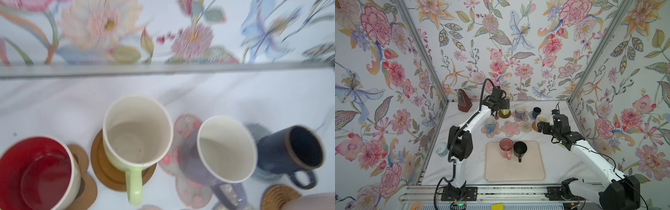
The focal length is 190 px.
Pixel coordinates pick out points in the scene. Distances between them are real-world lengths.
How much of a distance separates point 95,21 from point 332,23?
0.520 m

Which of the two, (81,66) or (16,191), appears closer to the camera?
(16,191)

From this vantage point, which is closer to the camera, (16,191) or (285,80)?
(16,191)

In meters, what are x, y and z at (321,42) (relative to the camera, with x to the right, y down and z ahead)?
(0.382, -0.142, 0.551)

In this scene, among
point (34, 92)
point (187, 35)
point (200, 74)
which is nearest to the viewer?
point (34, 92)

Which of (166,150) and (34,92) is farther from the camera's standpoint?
(34,92)

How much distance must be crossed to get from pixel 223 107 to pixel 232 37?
0.488ft

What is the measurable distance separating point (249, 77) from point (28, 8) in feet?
1.479

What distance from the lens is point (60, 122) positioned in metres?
0.287

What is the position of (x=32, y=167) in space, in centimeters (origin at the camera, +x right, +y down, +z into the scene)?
(-19.1, 8.2, 23.3)

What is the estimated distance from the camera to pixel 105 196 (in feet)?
0.867

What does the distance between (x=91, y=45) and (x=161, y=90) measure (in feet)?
0.514

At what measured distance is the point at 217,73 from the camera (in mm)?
447

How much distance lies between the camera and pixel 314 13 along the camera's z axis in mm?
451

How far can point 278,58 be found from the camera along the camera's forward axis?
55.2cm

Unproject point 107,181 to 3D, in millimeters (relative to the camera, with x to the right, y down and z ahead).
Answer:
(-91, 108, 266)

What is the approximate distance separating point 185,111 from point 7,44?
337 millimetres

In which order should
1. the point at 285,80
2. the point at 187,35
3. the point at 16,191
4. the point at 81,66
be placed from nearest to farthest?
1. the point at 16,191
2. the point at 81,66
3. the point at 187,35
4. the point at 285,80

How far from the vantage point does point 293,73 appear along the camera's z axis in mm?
525

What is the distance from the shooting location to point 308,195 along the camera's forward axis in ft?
1.039

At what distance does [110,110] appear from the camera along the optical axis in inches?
8.28

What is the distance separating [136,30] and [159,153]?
228 mm

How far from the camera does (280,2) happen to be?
0.404 m
